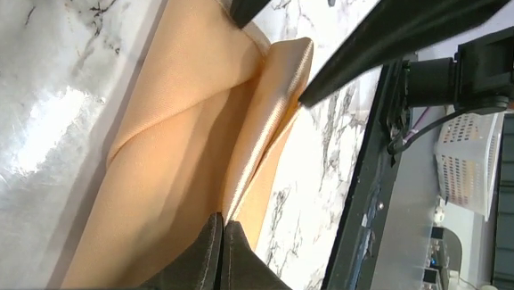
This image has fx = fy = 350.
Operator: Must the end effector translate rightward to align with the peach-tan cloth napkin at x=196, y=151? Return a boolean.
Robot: False
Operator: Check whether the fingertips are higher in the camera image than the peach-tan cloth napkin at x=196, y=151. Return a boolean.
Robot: False.
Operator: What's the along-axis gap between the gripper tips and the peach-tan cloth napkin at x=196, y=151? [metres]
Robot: 0.030 meters.
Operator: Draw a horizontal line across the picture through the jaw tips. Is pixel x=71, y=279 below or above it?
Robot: Below.
